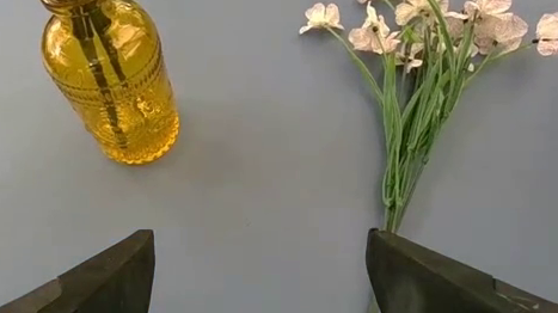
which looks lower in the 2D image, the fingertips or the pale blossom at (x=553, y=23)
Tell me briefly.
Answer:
The fingertips are lower in the 2D image.
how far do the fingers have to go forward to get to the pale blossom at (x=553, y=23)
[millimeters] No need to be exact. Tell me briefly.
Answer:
Roughly 204 mm.
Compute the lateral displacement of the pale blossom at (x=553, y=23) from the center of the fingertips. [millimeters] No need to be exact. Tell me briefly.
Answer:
Should be 226 mm to the right.
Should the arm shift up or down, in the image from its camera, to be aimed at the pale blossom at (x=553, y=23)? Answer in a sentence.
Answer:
Nudge it up.
